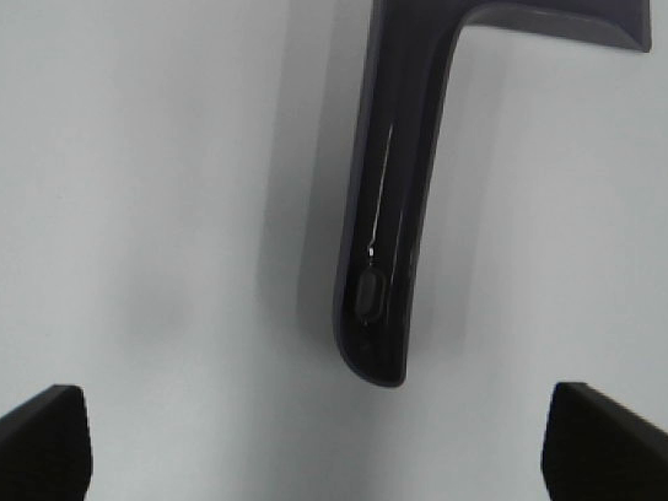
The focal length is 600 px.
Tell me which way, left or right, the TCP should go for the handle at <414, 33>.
right
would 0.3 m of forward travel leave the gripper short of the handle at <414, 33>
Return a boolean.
false
